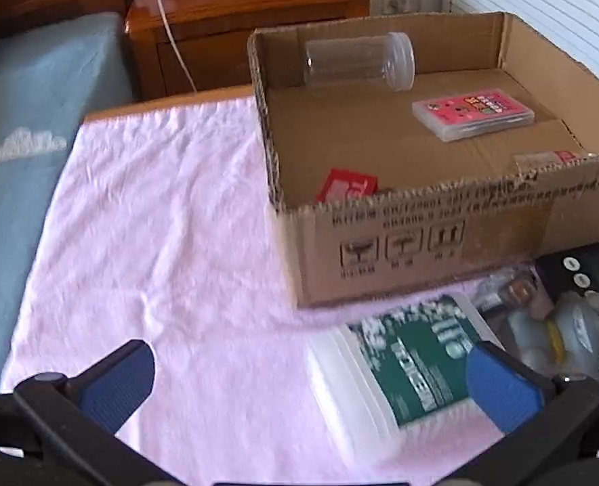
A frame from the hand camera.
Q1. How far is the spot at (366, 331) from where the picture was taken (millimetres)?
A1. roughly 228 millimetres

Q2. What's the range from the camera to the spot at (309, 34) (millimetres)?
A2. roughly 413 millimetres

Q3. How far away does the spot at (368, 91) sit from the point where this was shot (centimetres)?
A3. roughly 43.6 centimetres

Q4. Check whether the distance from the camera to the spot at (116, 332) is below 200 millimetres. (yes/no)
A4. no

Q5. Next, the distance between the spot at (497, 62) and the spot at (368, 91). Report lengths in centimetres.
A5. roughly 14.5 centimetres

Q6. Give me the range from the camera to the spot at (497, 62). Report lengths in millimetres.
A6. roughly 458 millimetres

